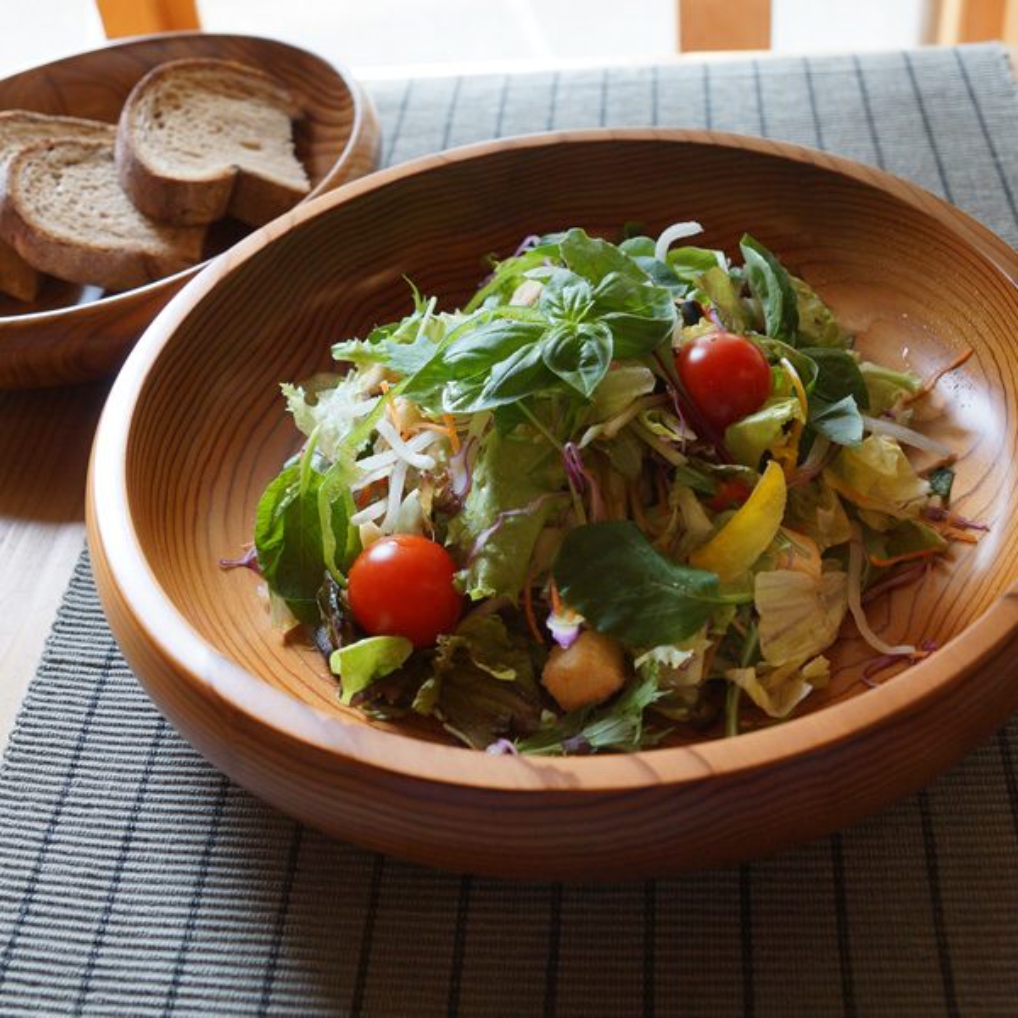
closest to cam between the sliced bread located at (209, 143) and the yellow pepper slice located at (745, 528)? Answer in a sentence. In the comparison between the sliced bread located at (209, 143) and the yellow pepper slice located at (745, 528), the closer to the camera is the yellow pepper slice.
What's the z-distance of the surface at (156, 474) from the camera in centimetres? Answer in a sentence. Measured from the camera, the surface at (156, 474) is 41.8 cm away.
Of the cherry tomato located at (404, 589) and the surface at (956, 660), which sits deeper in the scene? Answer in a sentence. Seen from the camera, of the cherry tomato located at (404, 589) and the surface at (956, 660) the further one is the cherry tomato located at (404, 589).
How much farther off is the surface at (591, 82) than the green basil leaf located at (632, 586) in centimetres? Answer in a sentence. The additional distance from the camera to the surface at (591, 82), beyond the green basil leaf located at (632, 586), is 27.2 cm.
